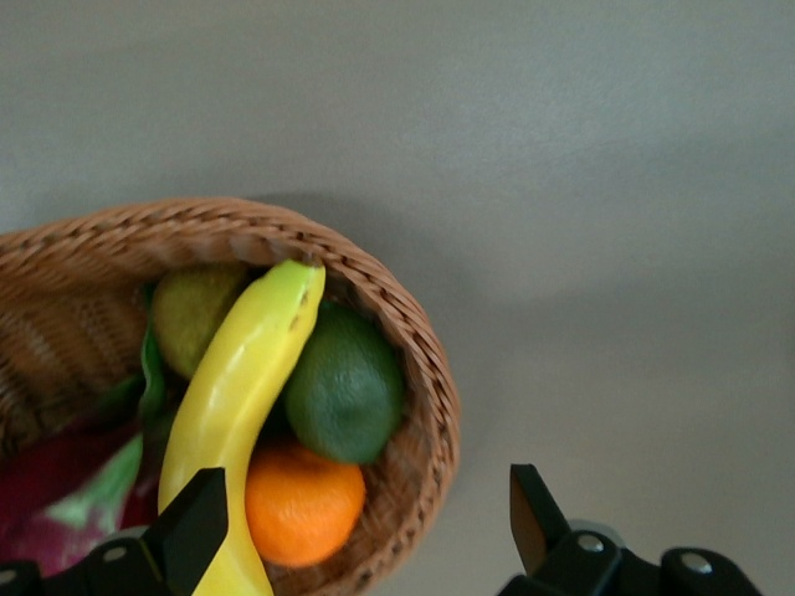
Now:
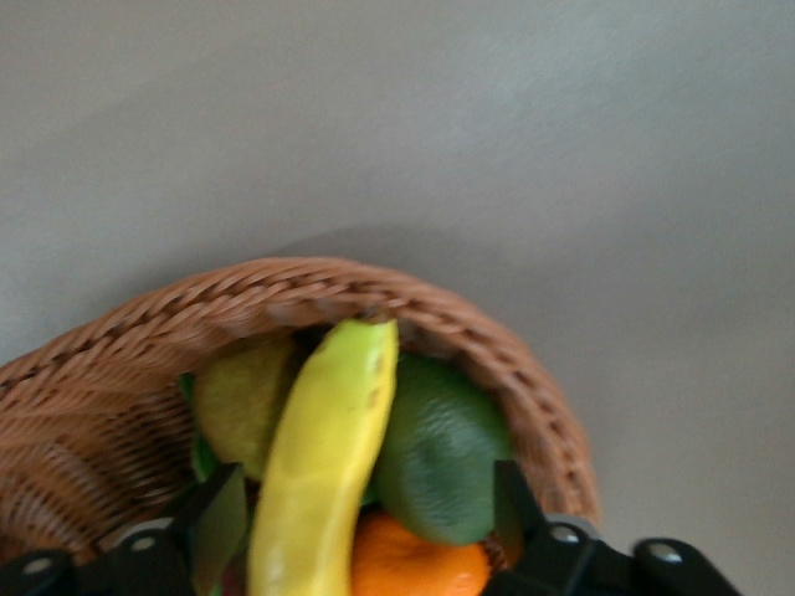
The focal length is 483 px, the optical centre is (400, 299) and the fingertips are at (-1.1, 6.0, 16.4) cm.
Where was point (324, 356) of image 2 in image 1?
[264, 282]
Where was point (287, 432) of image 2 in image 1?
[222, 336]
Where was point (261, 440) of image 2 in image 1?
[200, 345]
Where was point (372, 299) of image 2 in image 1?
[313, 249]
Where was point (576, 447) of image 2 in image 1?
[450, 405]
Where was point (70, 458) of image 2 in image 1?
[33, 333]
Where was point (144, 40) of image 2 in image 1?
out of view
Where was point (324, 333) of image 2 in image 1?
[270, 268]
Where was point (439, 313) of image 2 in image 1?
[363, 272]
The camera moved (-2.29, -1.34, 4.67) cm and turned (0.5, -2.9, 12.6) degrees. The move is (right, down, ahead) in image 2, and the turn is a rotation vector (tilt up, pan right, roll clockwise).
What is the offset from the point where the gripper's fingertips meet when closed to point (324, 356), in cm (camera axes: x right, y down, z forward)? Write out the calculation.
Match in image 1: (264, 282)
Lens distortion: small
With the camera's turn undone = (264, 282) rotated by (-0.5, 2.9, -12.6) degrees = (290, 313)
Parallax in y = 313 - 356 = -43 px
Pixels from centre = 313 - 299 = 14 px
Depth = (focal length * move down - pixels from centre * move ahead) / parallax = (483 * (-1.34) - 14 * 4.67) / (-43) = (-647.22 - 65.38) / (-43) = -712.6 / (-43) = 16.6 cm
Right of the camera = (x - centre x) * depth / focal length = (324 - 400) * 16.6 / 483 = -2.6 cm
Down from the camera = (y - centre y) * depth / focal length = (356 - 299) * 16.6 / 483 = 2.0 cm
Offset = (right, down, depth) - fingertips = (-2.6, 2.0, 16.6) - (-1.1, 6.0, 16.4) = (-1.5, -4.0, 0.2) cm
Would closing now pinch that exact spot? no
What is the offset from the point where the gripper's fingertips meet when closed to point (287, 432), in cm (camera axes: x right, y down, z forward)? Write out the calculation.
Match in image 1: (222, 336)
Lens distortion: small
With the camera's turn undone = (222, 336) rotated by (-0.5, 2.9, -12.6) degrees = (261, 374)
Parallax in y = 374 - 432 = -58 px
Pixels from centre = 374 - 299 = 75 px
Depth = (focal length * move down - pixels from centre * move ahead) / parallax = (483 * (-1.34) - 75 * 4.67) / (-58) = (-647.22 - 350.25) / (-58) = -997.47 / (-58) = 17.2 cm
Right of the camera = (x - centre x) * depth / focal length = (287 - 400) * 17.2 / 483 = -4.0 cm
Down from the camera = (y - centre y) * depth / focal length = (432 - 299) * 17.2 / 483 = 4.7 cm
Offset = (right, down, depth) - fingertips = (-4.0, 4.7, 17.2) - (-1.1, 6.0, 16.4) = (-2.9, -1.3, 0.8) cm
Would closing now pinch that exact spot? maybe
